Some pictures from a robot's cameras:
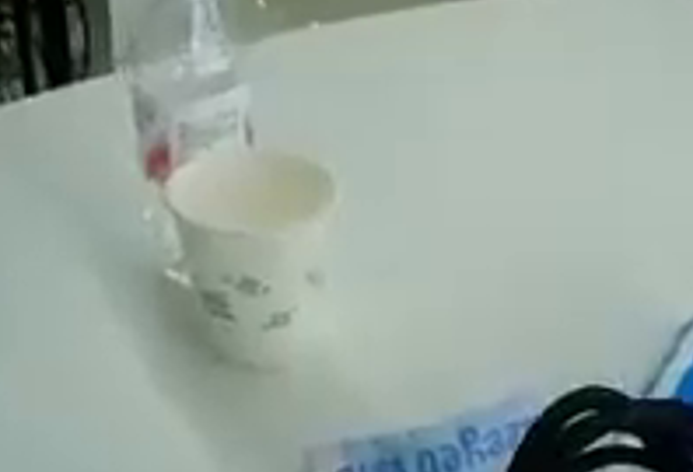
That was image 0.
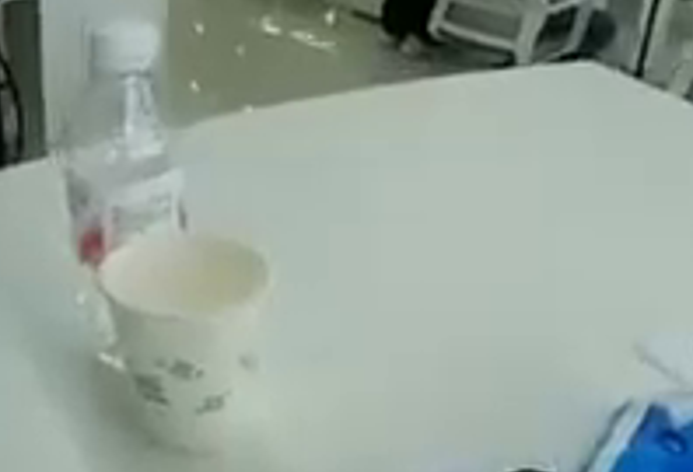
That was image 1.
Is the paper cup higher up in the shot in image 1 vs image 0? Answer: no
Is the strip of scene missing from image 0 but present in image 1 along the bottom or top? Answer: top
